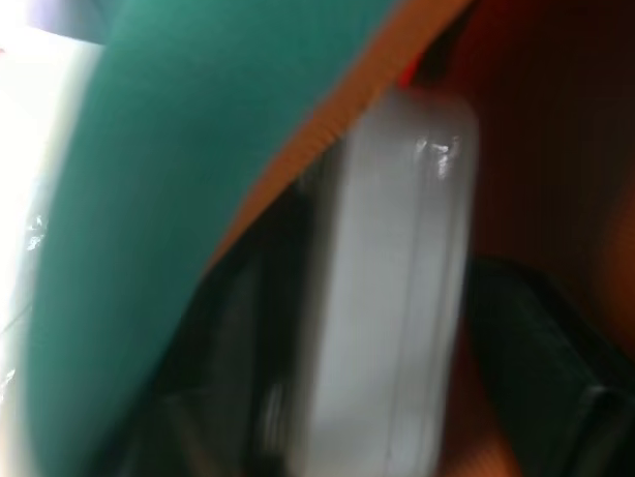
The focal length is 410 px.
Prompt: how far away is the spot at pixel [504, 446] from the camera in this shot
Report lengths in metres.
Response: ~0.071 m

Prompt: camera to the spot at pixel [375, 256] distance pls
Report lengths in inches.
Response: ~2.8 in

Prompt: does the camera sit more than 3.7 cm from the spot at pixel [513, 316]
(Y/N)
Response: Y

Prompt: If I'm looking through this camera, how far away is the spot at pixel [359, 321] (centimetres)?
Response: ~6.9 cm

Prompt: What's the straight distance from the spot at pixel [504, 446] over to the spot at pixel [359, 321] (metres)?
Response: ~0.034 m

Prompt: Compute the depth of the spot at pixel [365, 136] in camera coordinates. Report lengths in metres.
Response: ~0.064 m

